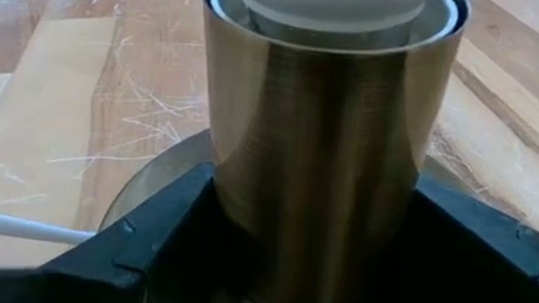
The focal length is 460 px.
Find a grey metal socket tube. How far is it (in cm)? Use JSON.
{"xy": [326, 100], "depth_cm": 6.3}
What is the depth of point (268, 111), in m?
0.067
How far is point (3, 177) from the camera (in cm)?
14.7
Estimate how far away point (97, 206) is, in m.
0.138
